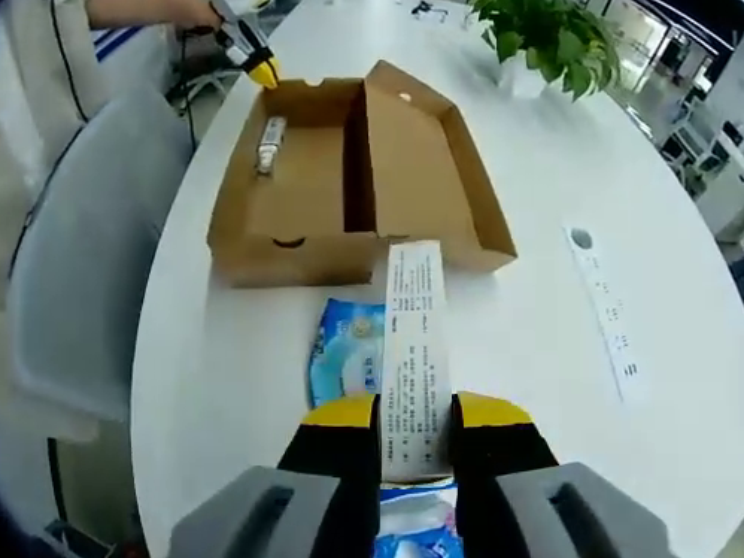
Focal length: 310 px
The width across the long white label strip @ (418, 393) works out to 24 mm.
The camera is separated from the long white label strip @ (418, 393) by 108 mm.
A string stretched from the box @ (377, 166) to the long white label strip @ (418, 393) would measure 250 mm.
